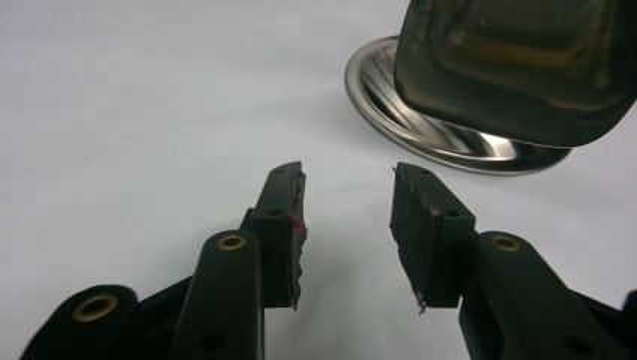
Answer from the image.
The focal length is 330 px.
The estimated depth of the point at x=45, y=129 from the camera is 16.2cm.
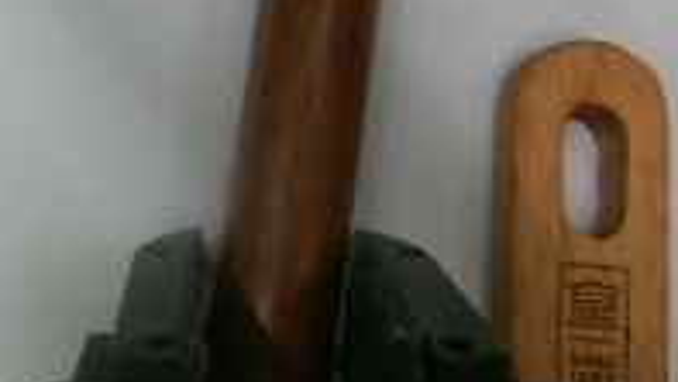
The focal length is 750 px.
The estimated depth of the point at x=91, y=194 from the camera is 10.8cm.
